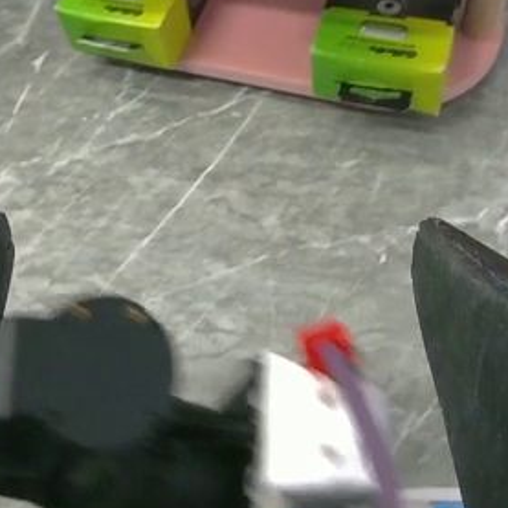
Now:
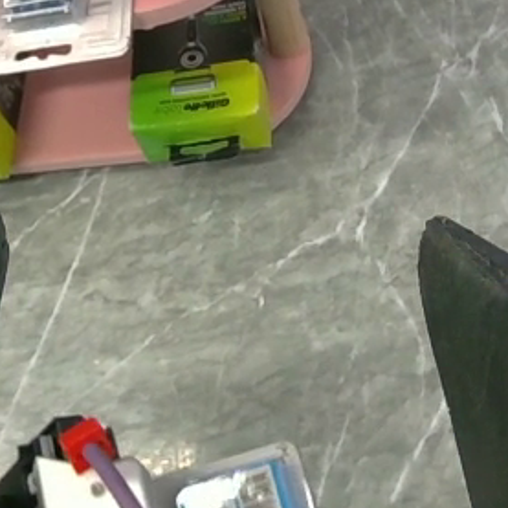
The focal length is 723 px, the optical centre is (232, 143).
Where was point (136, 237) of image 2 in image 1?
[276, 162]
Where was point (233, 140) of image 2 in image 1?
[406, 94]
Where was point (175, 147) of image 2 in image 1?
[345, 85]
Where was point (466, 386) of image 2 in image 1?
on the gripper
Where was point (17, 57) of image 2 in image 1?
out of view
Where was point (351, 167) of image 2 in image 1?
out of view
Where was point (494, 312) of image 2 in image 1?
on the gripper
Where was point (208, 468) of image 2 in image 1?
hidden
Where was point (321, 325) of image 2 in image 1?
hidden
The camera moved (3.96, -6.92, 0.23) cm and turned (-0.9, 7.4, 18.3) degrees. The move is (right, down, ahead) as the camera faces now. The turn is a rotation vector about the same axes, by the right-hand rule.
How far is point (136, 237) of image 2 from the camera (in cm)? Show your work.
In image 1: (276, 162)
Lens distortion: small
With the camera's turn undone = (276, 162) rotated by (0.9, -7.4, -18.3) degrees = (186, 151)
Shift in y = 151 − 237 = -86 px
Pixels from centre = 151 − 143 = 8 px
Depth = (focal length × move down − pixels from centre × move ahead) / shift = (723 × (-6.92) − 8 × 0.23) / (-86) = (-5003.16 − 1.84) / (-86) = -5005 / (-86) = 58.2 cm
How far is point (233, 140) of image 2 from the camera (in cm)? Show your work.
In image 1: (406, 94)
Lens distortion: small
With the camera's turn undone = (406, 94) rotated by (0.9, -7.4, -18.3) degrees = (286, 47)
Shift in y = 47 − 140 = -93 px
Pixels from centre = 47 − 143 = -96 px
Depth = (focal length × move down − pixels from centre × move ahead) / shift = (723 × (-6.92) − (-96) × 0.23) / (-93) = (-5003.16 − (-22.08)) / (-93) = -4981.08 / (-93) = 53.6 cm
